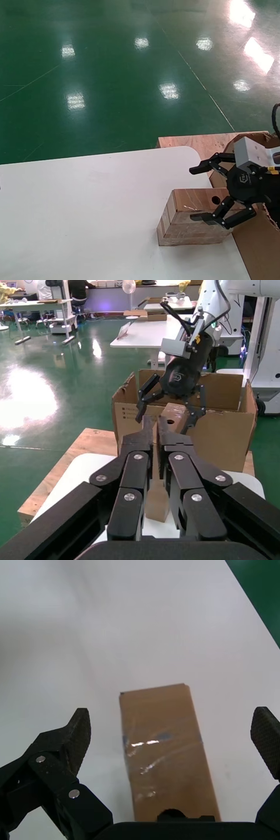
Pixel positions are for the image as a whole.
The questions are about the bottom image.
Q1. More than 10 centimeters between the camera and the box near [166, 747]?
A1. yes

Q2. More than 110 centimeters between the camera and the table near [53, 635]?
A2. no

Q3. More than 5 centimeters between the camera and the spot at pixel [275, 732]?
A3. yes

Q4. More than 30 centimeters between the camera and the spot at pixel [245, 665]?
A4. yes

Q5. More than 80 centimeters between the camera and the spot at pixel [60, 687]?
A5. no

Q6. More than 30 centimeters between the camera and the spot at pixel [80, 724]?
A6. no

